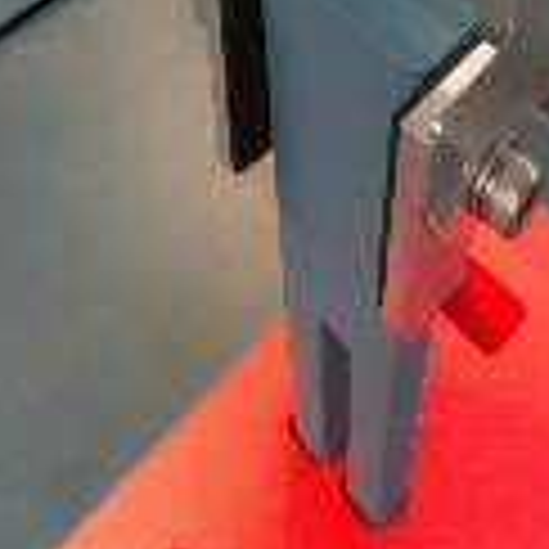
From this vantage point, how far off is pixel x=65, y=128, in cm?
The camera is 39 centimeters from pixel x=65, y=128.

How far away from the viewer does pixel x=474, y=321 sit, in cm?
It's 29 centimeters away.

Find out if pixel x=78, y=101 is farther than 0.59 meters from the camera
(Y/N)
N

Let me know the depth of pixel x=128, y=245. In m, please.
Its depth is about 0.35 meters.

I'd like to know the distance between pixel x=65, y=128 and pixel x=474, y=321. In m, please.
The distance is about 0.23 meters.

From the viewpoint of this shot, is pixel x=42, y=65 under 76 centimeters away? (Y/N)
Y

